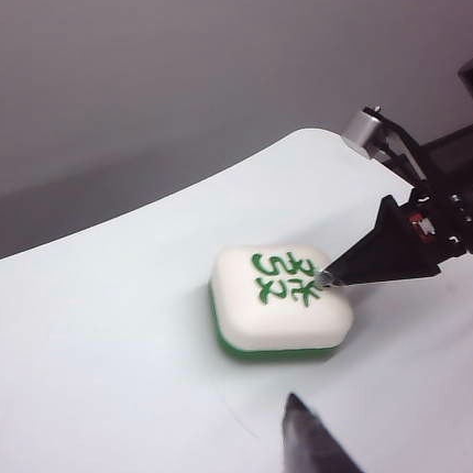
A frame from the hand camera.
Find the true width of the tile. [inches] Tell me briefly. The estimated width of the tile is 3.8 in.
the depth at the tile, in inches? Answer in a sentence. The image puts the tile at a depth of 14.6 in.
